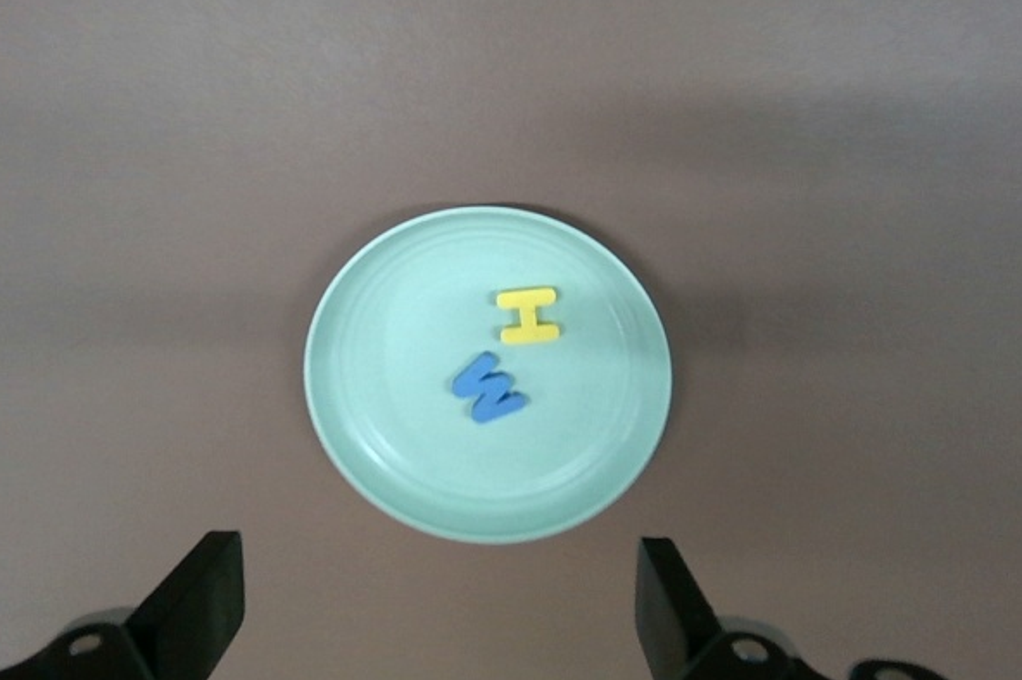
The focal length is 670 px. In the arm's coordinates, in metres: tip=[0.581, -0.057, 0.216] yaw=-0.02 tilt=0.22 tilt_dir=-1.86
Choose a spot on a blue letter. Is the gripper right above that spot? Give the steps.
Blue letter: pixel (491, 387)
Going straight down, the gripper lands at: (487, 314)
Offset right in the image ≈ 0.002 m
Offset up in the image ≈ -0.043 m
Image right, in the arm's axes = (cos(yaw), sin(yaw)) = (cos(-0.02), sin(-0.02)) = (1.000, -0.020)
Image up, in the arm's axes = (-sin(yaw), cos(yaw)) = (0.020, 1.000)
Move = offset right × image right + offset up × image up = 0.002 × (1.000, -0.020) + (-0.043) × (0.020, 1.000) = (0.001, -0.043) m
New position = tip + move = (0.581, -0.057) + (0.001, -0.043) = (0.582, -0.100) m
Length of the move = √(0.001² + (-0.043)²) = 0.043 m
Lined up (within 0.02 m)? 0.043 ≥ 0.02, so no
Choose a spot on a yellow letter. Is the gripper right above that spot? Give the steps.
Yellow letter: pixel (529, 316)
Going straight down, the gripper lands at: (487, 314)
Offset right in the image ≈ 0.023 m
Offset up in the image ≈ 0.000 m
Image right, in the arm's axes = (cos(yaw), sin(yaw)) = (cos(-0.02), sin(-0.02)) = (1.000, -0.020)
Image up, in the arm's axes = (-sin(yaw), cos(yaw)) = (0.020, 1.000)
Move = offset right × image right + offset up × image up = 0.023 × (1.000, -0.020) + 0.000 × (0.020, 1.000) = (0.023, 0.000) m
New position = tip + move = (0.581, -0.057) + (0.023, 0.000) = (0.604, -0.057) m
Length of the move = √(0.023² + 0.000²) = 0.023 m
Lined up (within 0.02 m)? 0.023 ≥ 0.02, so no
